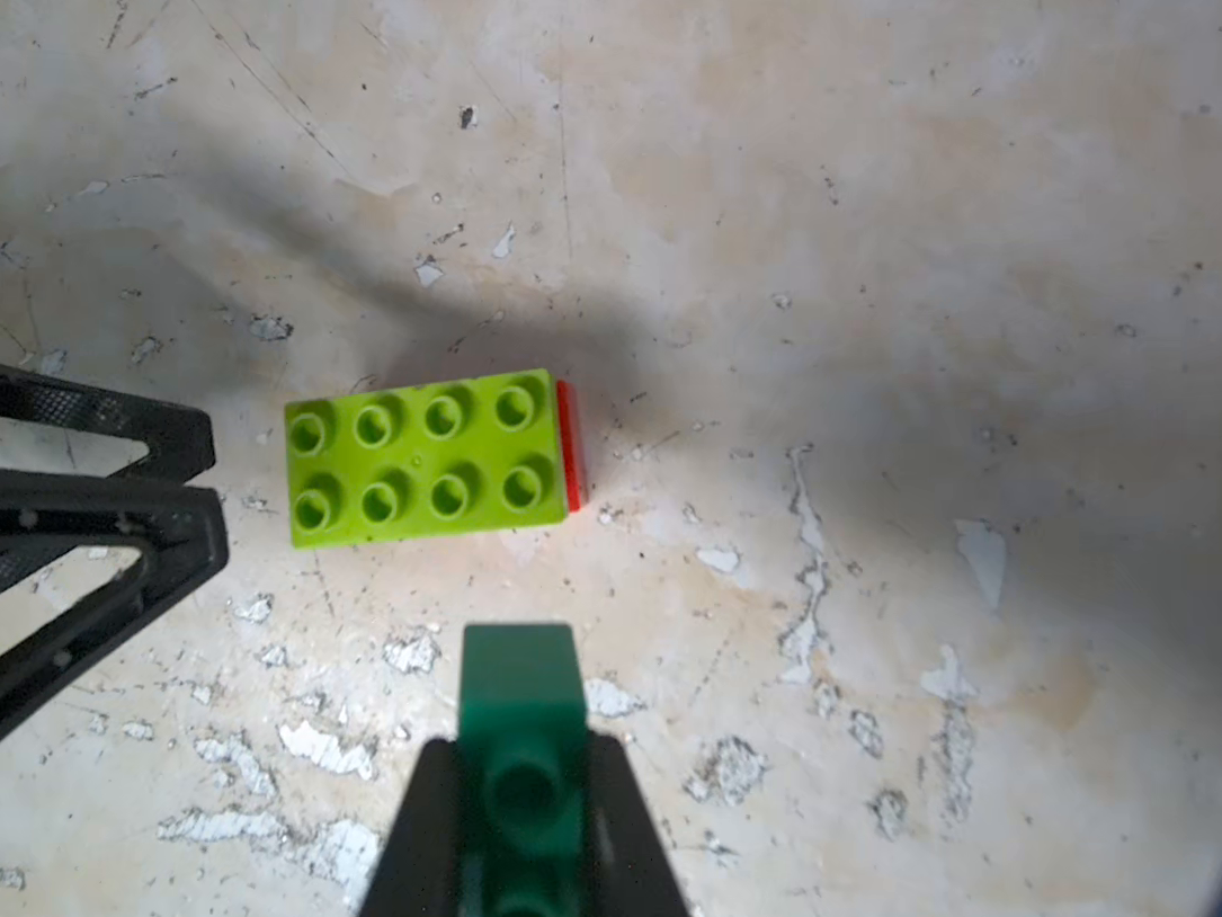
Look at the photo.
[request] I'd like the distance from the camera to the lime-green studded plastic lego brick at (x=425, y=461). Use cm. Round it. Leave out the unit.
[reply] 16
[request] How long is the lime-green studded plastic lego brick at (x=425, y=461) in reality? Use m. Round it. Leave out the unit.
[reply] 0.06
